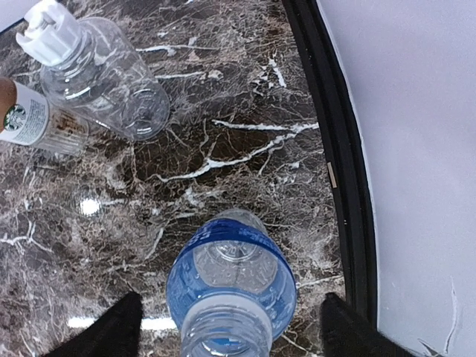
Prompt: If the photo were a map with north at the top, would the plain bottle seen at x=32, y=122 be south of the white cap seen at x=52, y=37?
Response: yes

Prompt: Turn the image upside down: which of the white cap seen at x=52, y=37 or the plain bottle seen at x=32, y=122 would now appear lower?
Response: the white cap

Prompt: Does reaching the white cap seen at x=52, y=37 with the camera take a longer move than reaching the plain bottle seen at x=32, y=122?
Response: no

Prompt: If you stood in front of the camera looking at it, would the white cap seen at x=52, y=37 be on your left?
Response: no

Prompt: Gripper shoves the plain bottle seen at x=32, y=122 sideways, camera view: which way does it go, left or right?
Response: left

